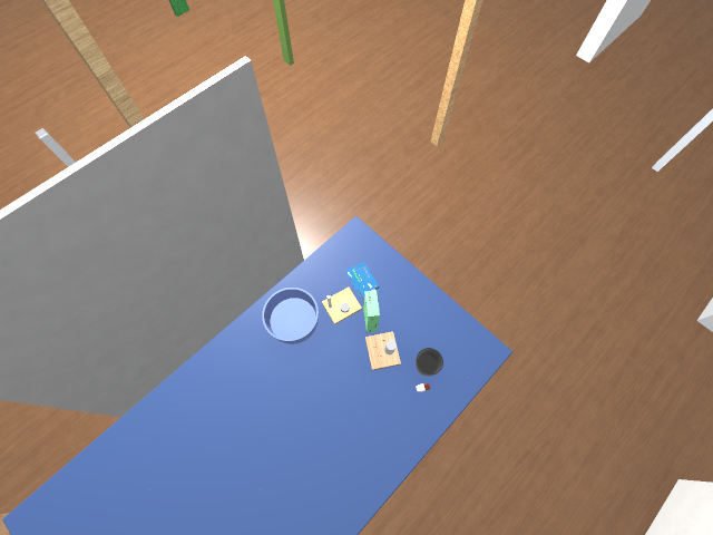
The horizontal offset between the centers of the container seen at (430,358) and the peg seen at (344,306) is 8.9 in.
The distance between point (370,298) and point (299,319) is 8.0 in.
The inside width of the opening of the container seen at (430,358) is 2.1 in.
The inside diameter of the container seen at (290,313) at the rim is 4.6 in.
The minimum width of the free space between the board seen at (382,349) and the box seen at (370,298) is 0.4 in.
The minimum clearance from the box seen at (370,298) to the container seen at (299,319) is 4.1 in.
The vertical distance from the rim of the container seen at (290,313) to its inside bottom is 1.9 in.
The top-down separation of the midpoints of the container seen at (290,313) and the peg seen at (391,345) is 9.2 in.
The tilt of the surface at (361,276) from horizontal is 0 deg.
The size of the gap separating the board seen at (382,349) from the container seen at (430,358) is 1.2 in.
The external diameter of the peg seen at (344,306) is 0.8 in.
